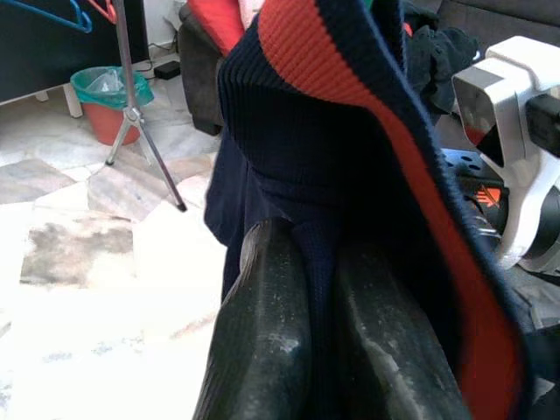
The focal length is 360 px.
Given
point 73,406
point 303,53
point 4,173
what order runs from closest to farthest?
point 303,53, point 73,406, point 4,173

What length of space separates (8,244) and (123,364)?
21.97 inches

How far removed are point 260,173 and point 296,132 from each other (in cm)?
1.3

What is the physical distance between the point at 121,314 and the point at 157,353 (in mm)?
159

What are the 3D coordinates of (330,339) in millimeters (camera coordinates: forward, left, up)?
(66, -9, -24)

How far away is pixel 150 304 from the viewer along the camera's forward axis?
0.998 meters

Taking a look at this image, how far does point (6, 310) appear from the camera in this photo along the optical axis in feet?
3.018

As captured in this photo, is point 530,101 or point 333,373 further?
point 530,101

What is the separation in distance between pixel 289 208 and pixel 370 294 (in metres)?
0.027

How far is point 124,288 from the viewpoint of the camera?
1020 millimetres

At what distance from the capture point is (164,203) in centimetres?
130.5

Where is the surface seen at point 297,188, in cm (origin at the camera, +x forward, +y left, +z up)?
(8.0, -0.3, 0.5)

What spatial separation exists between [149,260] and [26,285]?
0.327 metres

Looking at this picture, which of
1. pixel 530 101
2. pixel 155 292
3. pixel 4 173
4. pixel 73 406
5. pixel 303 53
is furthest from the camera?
pixel 4 173

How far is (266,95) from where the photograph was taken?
7.0 cm

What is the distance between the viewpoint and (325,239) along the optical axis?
0.247 feet

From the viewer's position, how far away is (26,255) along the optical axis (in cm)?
104.9

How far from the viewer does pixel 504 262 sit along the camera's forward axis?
0.608 ft

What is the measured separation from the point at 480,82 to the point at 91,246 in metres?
1.192

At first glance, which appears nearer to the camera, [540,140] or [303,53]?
[303,53]

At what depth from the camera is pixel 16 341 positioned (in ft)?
2.850

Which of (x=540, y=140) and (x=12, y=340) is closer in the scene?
(x=540, y=140)

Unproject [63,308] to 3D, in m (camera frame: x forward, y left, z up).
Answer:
(0.947, 0.594, -0.266)
